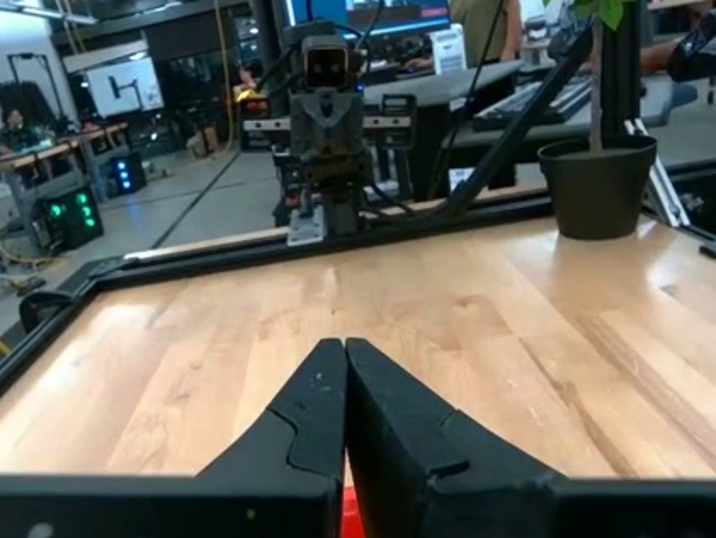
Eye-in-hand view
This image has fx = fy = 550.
range to the spot at (463, 94) (metres): 1.110
the spot at (381, 249) distance to camera (metres): 0.759
the spot at (198, 390) → the spot at (463, 94) length (metres): 0.849
farther object (the spot at (198, 390) | the spot at (119, 460)): spot at (198, 390)
depth to the spot at (383, 140) (metres): 0.604
